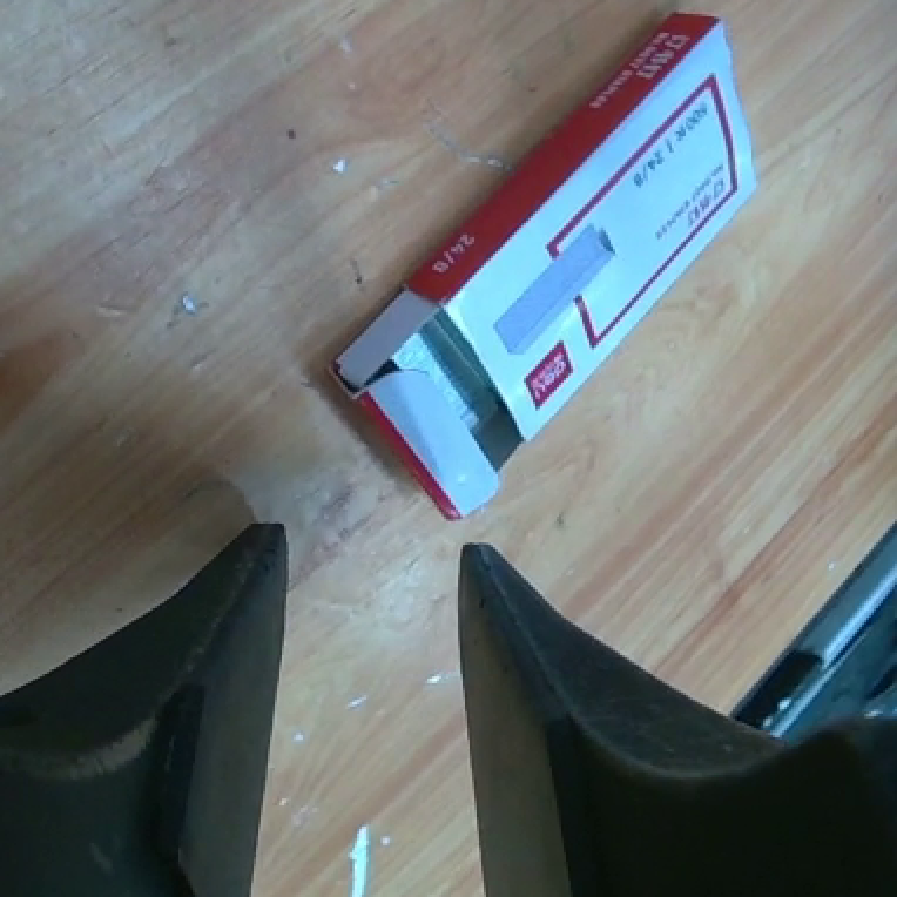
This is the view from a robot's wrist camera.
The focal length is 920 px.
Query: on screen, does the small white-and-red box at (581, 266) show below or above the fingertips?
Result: Above.
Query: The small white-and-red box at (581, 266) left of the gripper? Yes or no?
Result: No.
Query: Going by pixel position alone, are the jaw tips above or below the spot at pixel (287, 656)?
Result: Above.
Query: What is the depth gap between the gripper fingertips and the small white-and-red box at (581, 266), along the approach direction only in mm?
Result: 39 mm.
